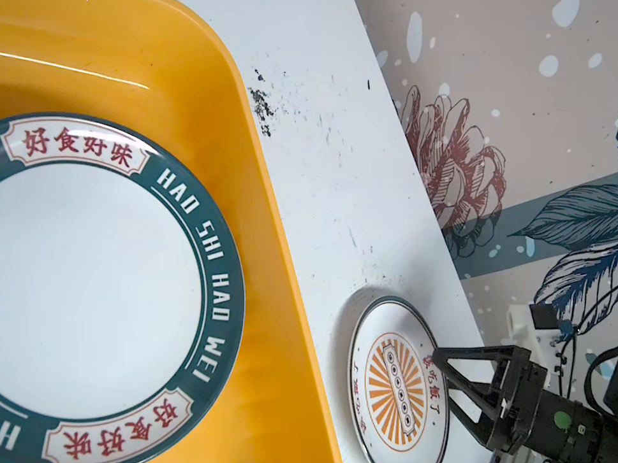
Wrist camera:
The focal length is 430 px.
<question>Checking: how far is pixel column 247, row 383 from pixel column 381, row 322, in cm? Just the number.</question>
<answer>19.3</answer>
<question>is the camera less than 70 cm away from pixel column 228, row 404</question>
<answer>yes</answer>
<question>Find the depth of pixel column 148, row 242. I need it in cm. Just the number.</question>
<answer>27.4</answer>
